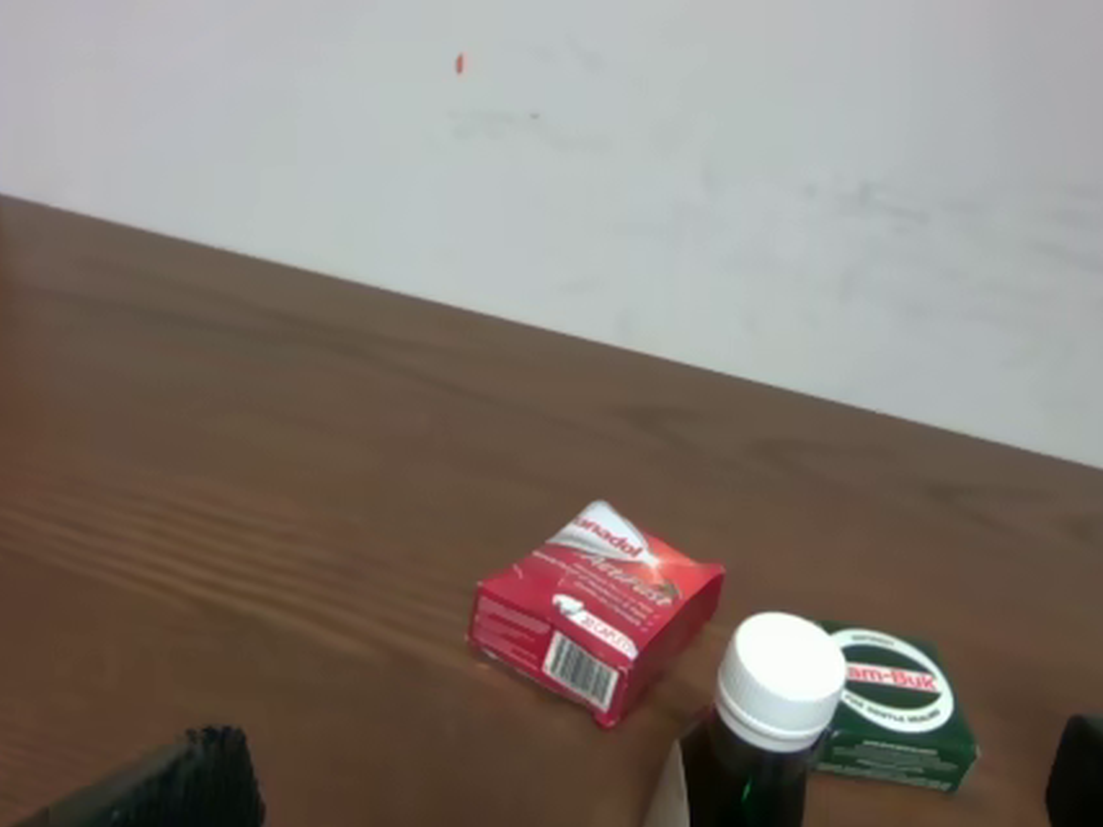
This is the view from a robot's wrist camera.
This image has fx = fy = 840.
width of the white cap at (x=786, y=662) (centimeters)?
about 3 cm
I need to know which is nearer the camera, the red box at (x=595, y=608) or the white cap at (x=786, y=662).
the white cap
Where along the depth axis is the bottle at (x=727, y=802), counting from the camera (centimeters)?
about 21 cm
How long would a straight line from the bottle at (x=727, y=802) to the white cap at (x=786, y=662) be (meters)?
about 0.04 m
